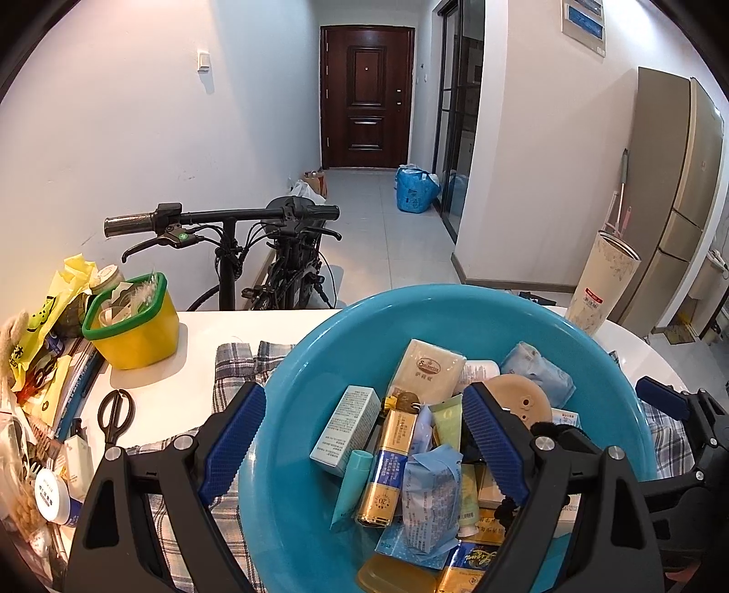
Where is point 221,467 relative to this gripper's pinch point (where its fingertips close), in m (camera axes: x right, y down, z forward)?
(-0.043, 0.014, -0.063)

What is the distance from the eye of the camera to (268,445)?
0.156 m

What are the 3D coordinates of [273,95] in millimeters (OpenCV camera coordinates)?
(-607, -1425, 1405)

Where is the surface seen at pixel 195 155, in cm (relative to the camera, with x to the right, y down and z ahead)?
(-62.5, -56.5, 78.5)

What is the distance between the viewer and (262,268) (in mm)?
1607

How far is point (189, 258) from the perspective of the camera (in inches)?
34.66

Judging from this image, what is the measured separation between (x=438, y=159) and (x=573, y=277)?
1763 millimetres

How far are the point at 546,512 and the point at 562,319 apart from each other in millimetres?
269

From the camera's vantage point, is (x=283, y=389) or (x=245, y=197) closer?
(x=283, y=389)

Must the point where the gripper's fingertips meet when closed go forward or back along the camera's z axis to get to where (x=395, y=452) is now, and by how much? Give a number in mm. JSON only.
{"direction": "forward", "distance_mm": 40}

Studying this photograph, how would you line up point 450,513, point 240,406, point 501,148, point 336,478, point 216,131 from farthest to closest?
point 501,148, point 216,131, point 336,478, point 450,513, point 240,406

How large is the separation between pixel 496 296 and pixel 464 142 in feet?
7.030

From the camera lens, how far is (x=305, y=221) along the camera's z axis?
55.8cm

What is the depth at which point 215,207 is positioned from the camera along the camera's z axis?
3.339ft

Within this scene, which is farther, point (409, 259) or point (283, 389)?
point (409, 259)

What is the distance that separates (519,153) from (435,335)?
132.6 cm

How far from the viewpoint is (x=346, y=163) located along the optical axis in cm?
356.9

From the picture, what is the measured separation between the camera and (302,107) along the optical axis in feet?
7.106

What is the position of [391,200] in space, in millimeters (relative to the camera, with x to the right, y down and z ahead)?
(280, -1093, 2701)

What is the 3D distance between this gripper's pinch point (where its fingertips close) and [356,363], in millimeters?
122

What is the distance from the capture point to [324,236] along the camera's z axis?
2.087 m

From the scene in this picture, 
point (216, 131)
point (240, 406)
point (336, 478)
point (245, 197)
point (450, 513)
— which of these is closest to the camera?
point (240, 406)

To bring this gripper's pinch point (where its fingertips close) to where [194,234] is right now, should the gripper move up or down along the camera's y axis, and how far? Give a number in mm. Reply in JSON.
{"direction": "up", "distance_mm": 160}

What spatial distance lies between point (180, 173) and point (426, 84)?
2.823 m

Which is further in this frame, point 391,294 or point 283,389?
point 391,294

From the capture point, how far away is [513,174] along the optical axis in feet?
3.807

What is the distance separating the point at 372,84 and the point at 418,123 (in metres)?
0.854
